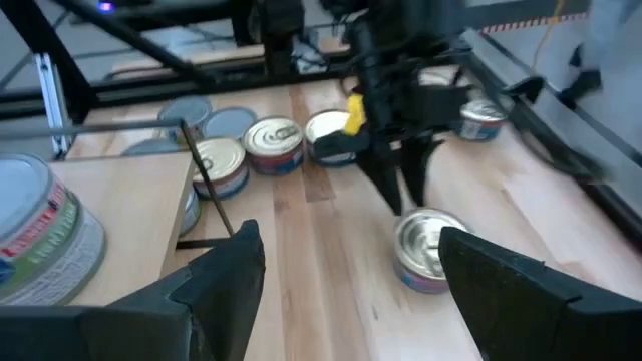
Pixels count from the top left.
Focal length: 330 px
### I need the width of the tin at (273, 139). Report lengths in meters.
approx. 0.080m

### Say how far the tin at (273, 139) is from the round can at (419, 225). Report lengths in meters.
approx. 0.228m

